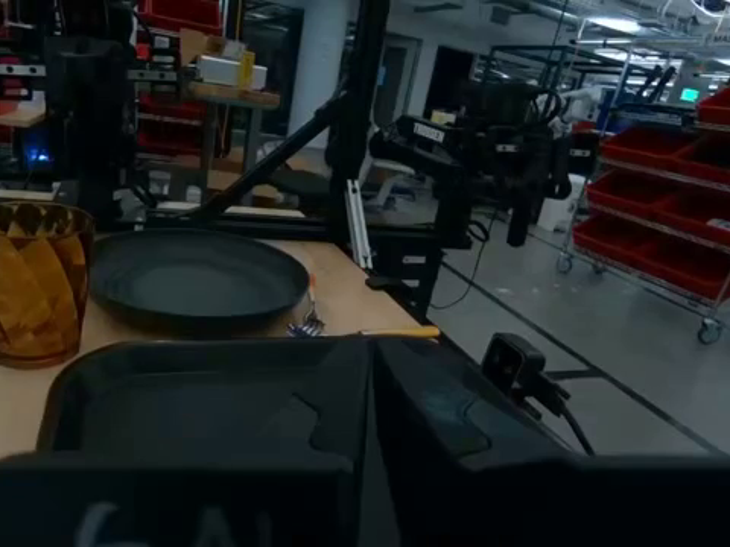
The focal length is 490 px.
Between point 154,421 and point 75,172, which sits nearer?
point 154,421

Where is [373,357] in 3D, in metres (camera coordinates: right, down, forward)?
(0.002, 0.018, 0.103)

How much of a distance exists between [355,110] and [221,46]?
7.551 feet

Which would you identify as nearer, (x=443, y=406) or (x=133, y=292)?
(x=443, y=406)

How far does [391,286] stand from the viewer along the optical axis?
0.70 m

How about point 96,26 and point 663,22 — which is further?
point 663,22

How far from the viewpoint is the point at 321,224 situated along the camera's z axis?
861mm

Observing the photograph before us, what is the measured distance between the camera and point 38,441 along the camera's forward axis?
0.913 feet

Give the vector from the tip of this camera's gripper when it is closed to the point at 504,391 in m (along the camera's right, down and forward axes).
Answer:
(0.127, 0.090, 0.359)

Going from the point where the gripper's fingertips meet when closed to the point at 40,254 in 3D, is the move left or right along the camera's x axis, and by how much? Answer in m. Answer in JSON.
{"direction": "left", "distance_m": 0.238}

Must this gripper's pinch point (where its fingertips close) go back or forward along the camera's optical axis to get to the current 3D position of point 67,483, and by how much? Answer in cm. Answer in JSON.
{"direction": "back", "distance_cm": 7.8}

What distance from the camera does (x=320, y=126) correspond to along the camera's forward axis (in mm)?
768

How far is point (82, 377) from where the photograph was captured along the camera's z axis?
34.5cm

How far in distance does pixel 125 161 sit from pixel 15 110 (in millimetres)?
1849

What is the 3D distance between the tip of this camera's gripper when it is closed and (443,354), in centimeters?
37.6

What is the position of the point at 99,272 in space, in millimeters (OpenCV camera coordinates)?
(-290, -1, 517)

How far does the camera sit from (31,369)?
37.1cm

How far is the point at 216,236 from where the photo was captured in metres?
0.66

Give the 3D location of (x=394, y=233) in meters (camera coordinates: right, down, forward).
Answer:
(0.052, -0.073, 0.907)

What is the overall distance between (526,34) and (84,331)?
17.425 feet

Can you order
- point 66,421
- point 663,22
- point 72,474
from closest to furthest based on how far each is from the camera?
point 72,474 → point 66,421 → point 663,22

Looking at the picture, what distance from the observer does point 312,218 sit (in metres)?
0.87

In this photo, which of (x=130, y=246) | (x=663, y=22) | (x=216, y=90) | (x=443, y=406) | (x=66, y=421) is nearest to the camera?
(x=443, y=406)

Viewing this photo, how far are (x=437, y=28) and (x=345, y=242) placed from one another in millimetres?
4478

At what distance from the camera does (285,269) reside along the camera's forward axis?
2.001 ft

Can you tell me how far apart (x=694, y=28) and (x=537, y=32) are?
4.466 ft

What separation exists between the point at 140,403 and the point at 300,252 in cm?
43.4
